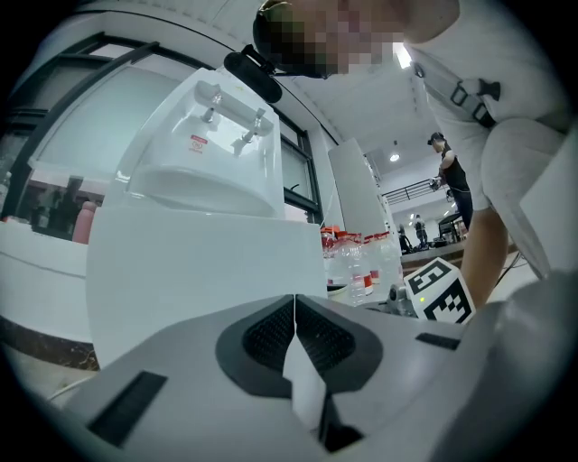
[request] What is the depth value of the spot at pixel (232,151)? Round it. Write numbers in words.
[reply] Ten inches.
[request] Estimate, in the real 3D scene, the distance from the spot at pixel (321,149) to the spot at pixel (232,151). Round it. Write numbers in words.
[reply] Seventy-seven inches.
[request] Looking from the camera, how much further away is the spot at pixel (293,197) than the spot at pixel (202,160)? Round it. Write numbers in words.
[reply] Forty-six inches.
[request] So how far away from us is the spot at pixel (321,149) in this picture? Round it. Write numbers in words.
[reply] Seventy-two inches.
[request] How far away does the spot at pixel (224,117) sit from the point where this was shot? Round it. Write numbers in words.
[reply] Ten inches.
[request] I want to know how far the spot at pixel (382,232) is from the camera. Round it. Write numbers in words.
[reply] Forty-six inches.
